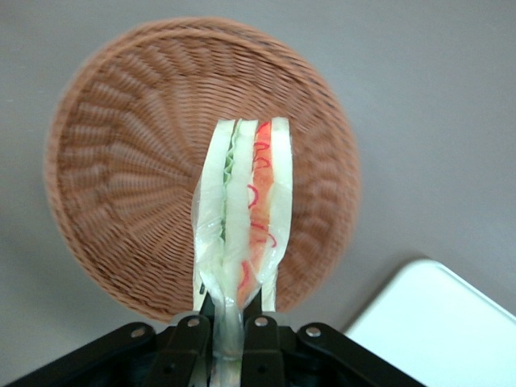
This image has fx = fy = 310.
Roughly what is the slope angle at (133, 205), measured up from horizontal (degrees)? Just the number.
2
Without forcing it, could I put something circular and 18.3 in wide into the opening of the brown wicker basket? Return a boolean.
false
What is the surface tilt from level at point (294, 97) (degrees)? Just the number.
64
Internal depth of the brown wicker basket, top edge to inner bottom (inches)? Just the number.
1.9
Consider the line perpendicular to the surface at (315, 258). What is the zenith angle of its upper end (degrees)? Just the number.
54
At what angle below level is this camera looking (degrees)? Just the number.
79
